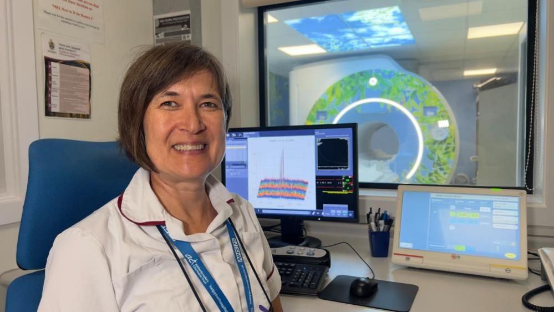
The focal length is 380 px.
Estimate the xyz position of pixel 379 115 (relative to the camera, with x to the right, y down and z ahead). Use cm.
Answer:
(53, -21, 198)

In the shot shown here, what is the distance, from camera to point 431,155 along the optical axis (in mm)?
1871

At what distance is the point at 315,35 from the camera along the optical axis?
7.24 ft

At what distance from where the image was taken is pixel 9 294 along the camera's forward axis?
0.87 m

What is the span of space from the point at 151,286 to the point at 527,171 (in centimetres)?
161

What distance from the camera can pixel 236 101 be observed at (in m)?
1.97

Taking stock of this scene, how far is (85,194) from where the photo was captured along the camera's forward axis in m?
0.96

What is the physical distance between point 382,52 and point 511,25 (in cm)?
58

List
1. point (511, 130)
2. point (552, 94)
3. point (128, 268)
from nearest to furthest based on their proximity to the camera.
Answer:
point (128, 268) → point (552, 94) → point (511, 130)

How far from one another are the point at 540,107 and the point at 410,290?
3.29 feet

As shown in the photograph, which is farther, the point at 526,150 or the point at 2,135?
the point at 526,150

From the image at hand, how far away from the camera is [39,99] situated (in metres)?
1.29

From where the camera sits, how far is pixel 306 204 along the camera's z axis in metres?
1.56

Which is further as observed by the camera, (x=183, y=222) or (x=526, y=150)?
(x=526, y=150)

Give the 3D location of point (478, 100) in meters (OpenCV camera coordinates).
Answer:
(0.96, -0.26, 1.81)

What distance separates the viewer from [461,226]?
50.8 inches

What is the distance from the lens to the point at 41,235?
34.2 inches

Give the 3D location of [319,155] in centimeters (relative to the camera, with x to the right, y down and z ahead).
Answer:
(17, 0, 153)

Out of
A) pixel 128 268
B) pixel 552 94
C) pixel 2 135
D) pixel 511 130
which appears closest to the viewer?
pixel 128 268

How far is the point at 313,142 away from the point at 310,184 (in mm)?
166

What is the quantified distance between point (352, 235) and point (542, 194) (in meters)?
0.77

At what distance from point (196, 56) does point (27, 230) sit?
55 cm

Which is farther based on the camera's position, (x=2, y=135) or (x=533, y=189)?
(x=533, y=189)
